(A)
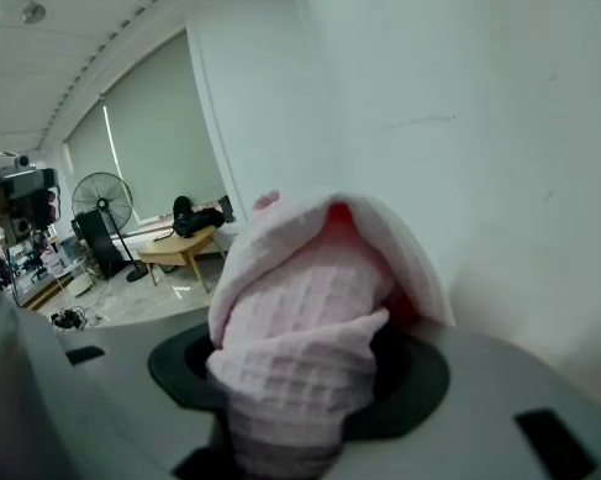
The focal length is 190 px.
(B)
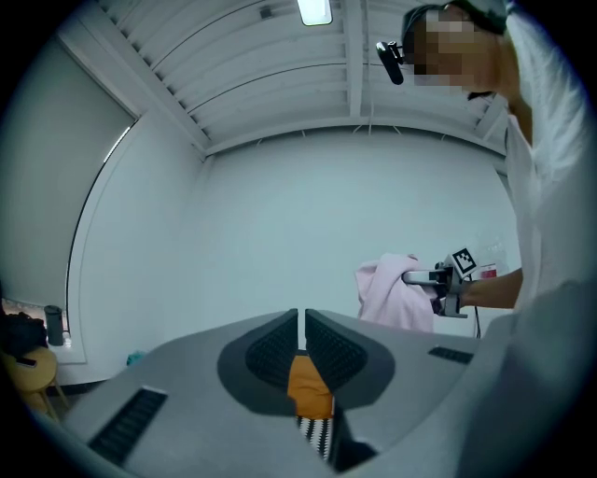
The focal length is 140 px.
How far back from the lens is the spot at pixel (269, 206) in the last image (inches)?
48.0
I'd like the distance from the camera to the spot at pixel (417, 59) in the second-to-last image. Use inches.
6.1
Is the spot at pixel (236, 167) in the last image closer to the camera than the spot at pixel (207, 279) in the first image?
yes
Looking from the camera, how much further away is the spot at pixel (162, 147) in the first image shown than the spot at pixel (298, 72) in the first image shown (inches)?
20.1
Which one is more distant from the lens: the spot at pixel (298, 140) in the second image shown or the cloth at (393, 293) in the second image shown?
spot at pixel (298, 140) in the second image shown
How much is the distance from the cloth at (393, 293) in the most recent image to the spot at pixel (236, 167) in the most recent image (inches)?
70.6
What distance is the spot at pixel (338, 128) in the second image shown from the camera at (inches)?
54.0
